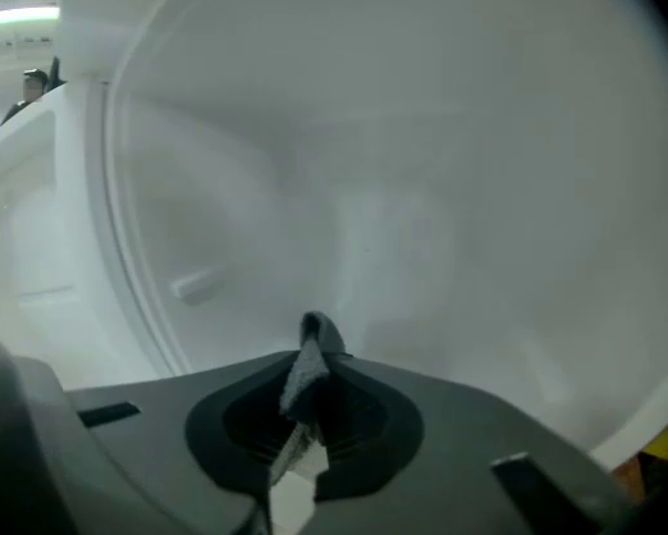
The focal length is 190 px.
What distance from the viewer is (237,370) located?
0.07m

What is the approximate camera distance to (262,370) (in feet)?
0.25

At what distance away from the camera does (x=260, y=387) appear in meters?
0.07

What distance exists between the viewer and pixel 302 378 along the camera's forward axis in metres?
0.09

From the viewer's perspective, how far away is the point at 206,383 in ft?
0.19

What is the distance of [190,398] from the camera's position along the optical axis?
0.05m

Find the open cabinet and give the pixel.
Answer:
[411,190]

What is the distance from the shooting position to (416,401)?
58 millimetres
